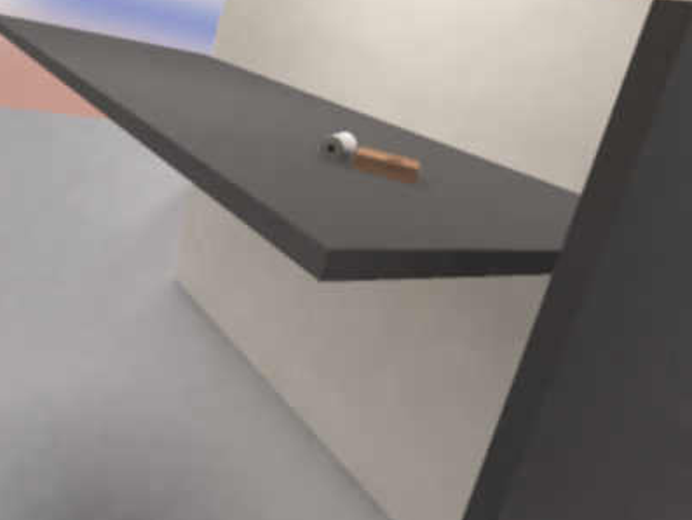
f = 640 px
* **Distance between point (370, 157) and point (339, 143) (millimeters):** 47
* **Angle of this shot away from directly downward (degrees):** 72
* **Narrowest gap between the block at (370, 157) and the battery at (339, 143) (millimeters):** 8
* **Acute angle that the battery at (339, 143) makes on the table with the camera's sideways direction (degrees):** 72
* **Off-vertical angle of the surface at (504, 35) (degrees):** 0
